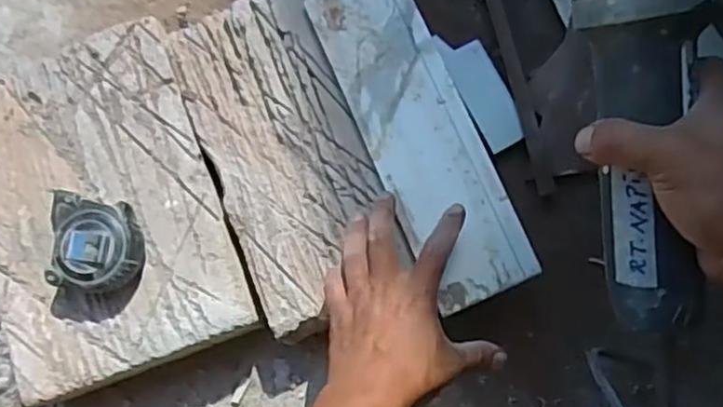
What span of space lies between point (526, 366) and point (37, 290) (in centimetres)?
42.6

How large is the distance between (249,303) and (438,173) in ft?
0.65

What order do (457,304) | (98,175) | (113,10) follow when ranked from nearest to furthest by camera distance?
(457,304) → (98,175) → (113,10)

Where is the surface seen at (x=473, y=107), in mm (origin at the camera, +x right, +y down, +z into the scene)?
(109, -93, 667)

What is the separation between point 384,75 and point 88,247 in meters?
0.28

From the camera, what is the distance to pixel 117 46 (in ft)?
2.12

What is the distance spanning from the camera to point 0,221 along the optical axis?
2.050 feet

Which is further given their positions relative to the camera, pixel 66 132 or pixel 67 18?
pixel 67 18

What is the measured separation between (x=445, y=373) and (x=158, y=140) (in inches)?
12.81

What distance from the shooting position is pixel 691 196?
332 millimetres

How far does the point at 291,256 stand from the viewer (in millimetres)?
598

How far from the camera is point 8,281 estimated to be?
613mm

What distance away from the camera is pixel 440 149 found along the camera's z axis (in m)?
0.59

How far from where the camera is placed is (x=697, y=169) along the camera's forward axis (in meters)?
0.33

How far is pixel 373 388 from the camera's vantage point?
1.464 feet

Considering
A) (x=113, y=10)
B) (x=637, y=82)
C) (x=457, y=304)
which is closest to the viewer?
(x=637, y=82)

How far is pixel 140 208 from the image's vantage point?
61.4cm

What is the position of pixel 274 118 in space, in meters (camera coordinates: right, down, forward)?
(-0.076, -0.075, 0.624)

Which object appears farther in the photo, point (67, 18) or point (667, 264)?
point (67, 18)

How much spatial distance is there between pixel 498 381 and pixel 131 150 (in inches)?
15.10

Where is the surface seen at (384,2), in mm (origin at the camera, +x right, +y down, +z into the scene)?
(22, -179, 619)

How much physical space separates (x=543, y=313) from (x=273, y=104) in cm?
30.9

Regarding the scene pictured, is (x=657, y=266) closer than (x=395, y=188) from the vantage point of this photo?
Yes
